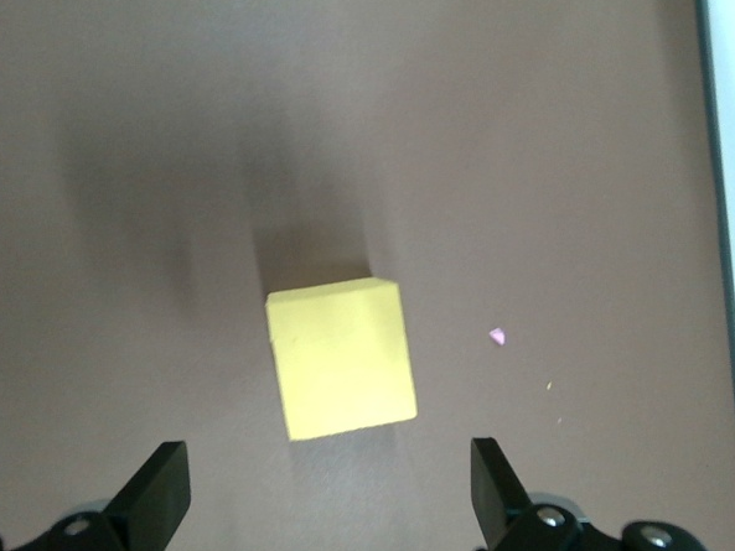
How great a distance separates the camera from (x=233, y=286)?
25.6 centimetres

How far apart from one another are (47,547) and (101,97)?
217 millimetres

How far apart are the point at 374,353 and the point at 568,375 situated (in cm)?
14.0

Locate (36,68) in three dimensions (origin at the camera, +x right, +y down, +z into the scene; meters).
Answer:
(-0.165, -0.103, 0.234)

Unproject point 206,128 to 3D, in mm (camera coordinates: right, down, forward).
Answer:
(-85, -78, 250)

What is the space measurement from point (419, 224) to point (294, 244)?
0.07 metres

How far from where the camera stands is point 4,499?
24.0 centimetres

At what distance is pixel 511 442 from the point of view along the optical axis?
0.941 feet

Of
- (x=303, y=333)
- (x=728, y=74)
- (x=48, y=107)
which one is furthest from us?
(x=728, y=74)

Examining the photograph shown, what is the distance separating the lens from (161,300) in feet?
0.82

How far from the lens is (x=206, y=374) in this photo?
25.5cm

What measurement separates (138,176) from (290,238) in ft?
0.28

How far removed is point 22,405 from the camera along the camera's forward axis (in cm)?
23.9

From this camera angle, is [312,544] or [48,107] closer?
[48,107]

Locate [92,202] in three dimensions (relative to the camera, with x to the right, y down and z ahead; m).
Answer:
(-0.141, -0.037, 0.242)

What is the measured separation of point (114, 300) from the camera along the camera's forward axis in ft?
0.81

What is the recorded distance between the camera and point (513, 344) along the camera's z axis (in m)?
0.28

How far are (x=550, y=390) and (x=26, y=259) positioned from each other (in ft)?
0.98

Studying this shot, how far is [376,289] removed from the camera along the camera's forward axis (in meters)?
0.22

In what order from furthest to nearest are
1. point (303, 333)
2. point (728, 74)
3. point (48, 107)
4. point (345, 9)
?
point (728, 74)
point (345, 9)
point (48, 107)
point (303, 333)

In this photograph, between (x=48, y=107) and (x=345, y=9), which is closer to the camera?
(x=48, y=107)

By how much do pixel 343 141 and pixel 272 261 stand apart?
77 mm

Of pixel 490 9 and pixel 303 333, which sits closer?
pixel 303 333
